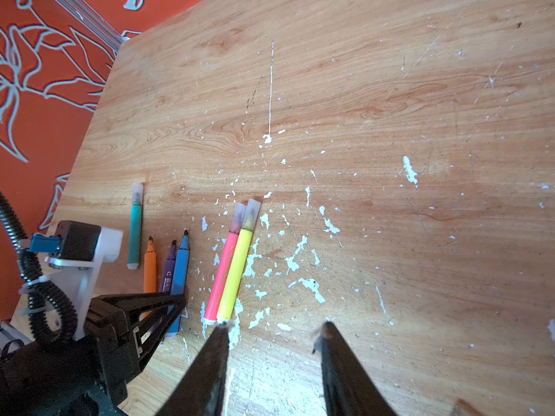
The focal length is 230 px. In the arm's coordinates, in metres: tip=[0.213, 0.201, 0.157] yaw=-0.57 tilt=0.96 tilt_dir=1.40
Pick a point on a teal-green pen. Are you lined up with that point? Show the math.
Teal-green pen: at (137, 188)
Where the gripper would land if lowered straight down: (348, 316)
Error right in the picture ≈ -0.334 m
Error up in the picture ≈ 0.187 m
Picture right, in the arm's axes = (cos(yaw), sin(yaw)) = (cos(-0.57), sin(-0.57)) = (0.842, -0.540)
Picture up, in the arm's axes = (-sin(yaw), cos(yaw)) = (0.540, 0.842)
Move = error right × picture right + error up × picture up = -0.334 × (0.842, -0.540) + 0.187 × (0.540, 0.842) = (-0.180, 0.338) m
Target = tip + move = (0.213, 0.201) + (-0.180, 0.338) = (0.033, 0.539) m
Length of the move = √((-0.180)² + 0.338²) = 0.383 m
Lined up (within 0.02 m)? 0.383 ≥ 0.02, so no
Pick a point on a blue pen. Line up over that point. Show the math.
Blue pen: at (184, 250)
Where the gripper would land if lowered straight down: (348, 316)
Error right in the picture ≈ -0.204 m
Error up in the picture ≈ 0.074 m
Picture right, in the arm's axes = (cos(yaw), sin(yaw)) = (cos(-0.57), sin(-0.57)) = (0.842, -0.540)
Picture up, in the arm's axes = (-sin(yaw), cos(yaw)) = (0.540, 0.842)
Move = error right × picture right + error up × picture up = -0.204 × (0.842, -0.540) + 0.074 × (0.540, 0.842) = (-0.132, 0.172) m
Target = tip + move = (0.213, 0.201) + (-0.132, 0.172) = (0.081, 0.373) m
Length of the move = √((-0.132)² + 0.172²) = 0.217 m
Lined up to begin with (within 0.02 m)? 0.217 ≥ 0.02, so no
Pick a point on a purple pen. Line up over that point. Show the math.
Purple pen: at (168, 275)
Where the gripper would land if lowered straight down: (348, 316)
Error right in the picture ≈ -0.227 m
Error up in the picture ≈ 0.045 m
Picture right, in the arm's axes = (cos(yaw), sin(yaw)) = (cos(-0.57), sin(-0.57)) = (0.842, -0.540)
Picture up, in the arm's axes = (-sin(yaw), cos(yaw)) = (0.540, 0.842)
Move = error right × picture right + error up × picture up = -0.227 × (0.842, -0.540) + 0.045 × (0.540, 0.842) = (-0.167, 0.160) m
Target = tip + move = (0.213, 0.201) + (-0.167, 0.160) = (0.046, 0.361) m
Length of the move = √((-0.167)² + 0.160²) = 0.231 m
Lined up to begin with (within 0.02 m)? 0.231 ≥ 0.02, so no
